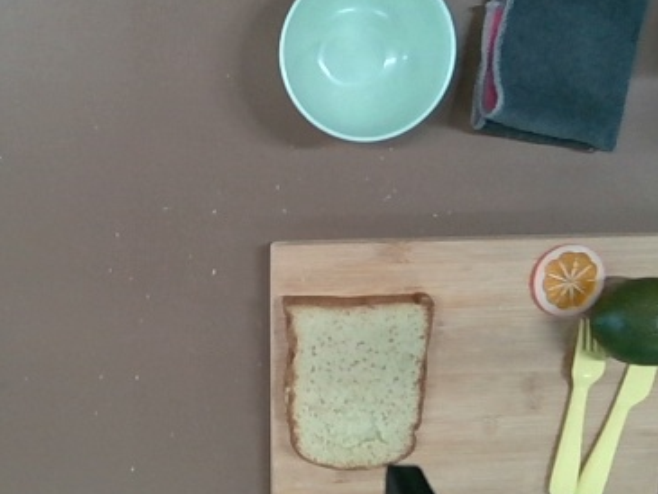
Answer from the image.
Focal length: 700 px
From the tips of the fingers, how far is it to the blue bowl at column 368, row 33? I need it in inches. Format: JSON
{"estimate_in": 16.1}
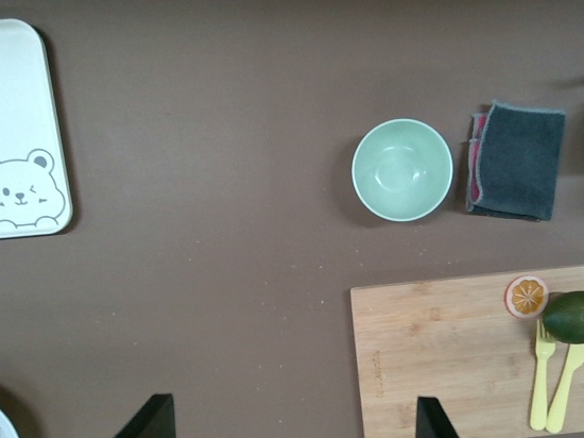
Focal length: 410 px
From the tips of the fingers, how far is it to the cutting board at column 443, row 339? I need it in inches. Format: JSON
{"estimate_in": 16.9}
